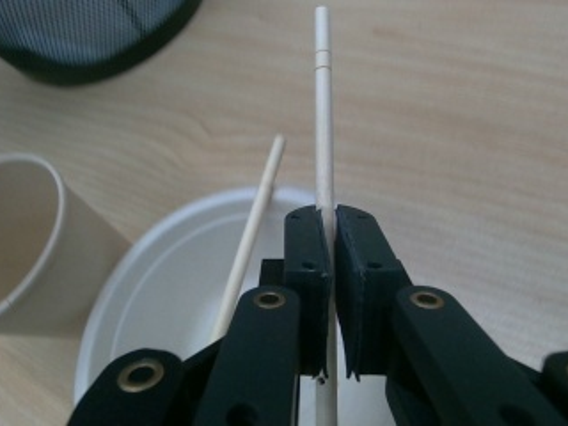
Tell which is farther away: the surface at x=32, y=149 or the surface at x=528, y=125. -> the surface at x=32, y=149
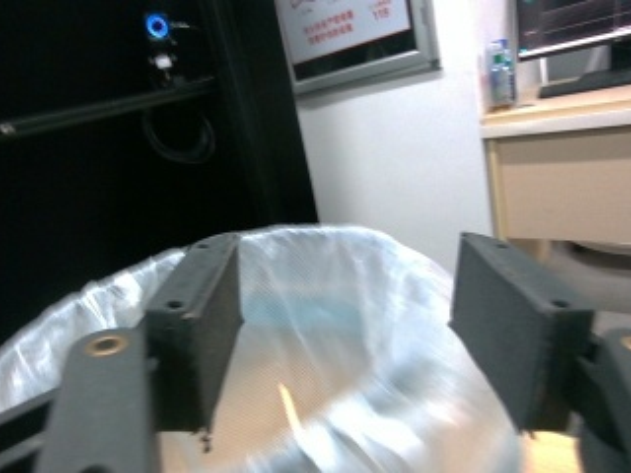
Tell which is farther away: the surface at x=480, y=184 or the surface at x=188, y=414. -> the surface at x=480, y=184
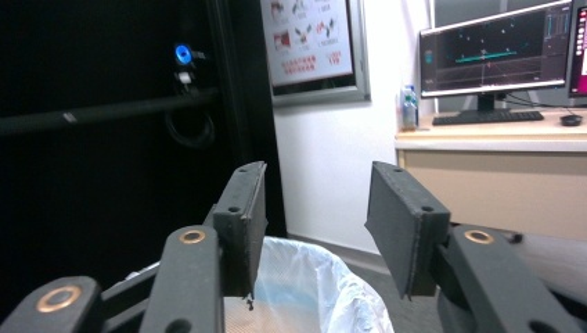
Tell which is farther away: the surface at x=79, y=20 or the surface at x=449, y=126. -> the surface at x=449, y=126
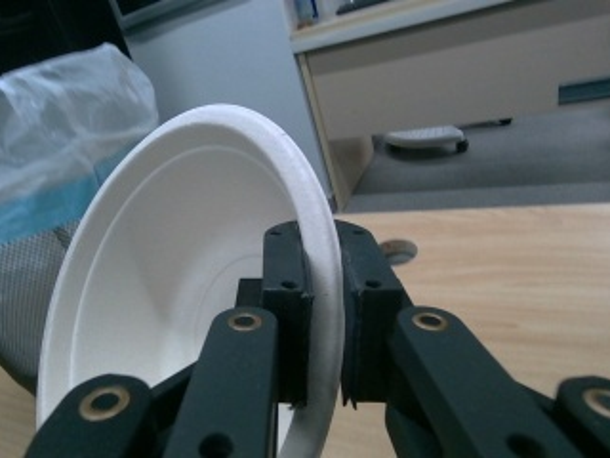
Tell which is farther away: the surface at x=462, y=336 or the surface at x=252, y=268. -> the surface at x=252, y=268
